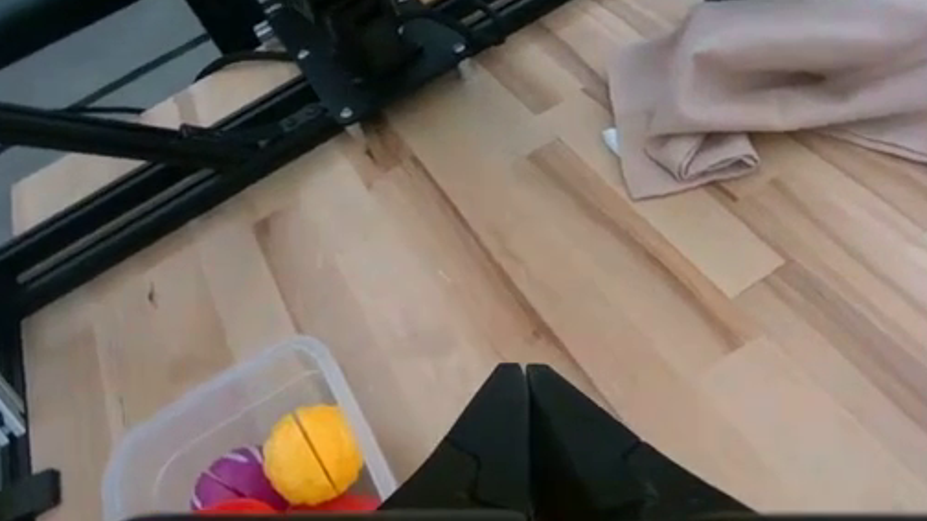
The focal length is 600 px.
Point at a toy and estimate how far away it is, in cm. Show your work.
Position in the image: (309, 448)
Edges: (289, 414), (331, 498)
Apparent size = √((331 − 289)² + (498 − 414)²) = 94 px
Real size ≈ 4.3 cm
Depth = focal length × real size ÷ apparent size = 600 × 4.3 ÷ 94 = 27.4 cm
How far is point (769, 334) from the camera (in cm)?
32.6
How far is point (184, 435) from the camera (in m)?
0.299
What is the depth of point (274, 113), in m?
0.530
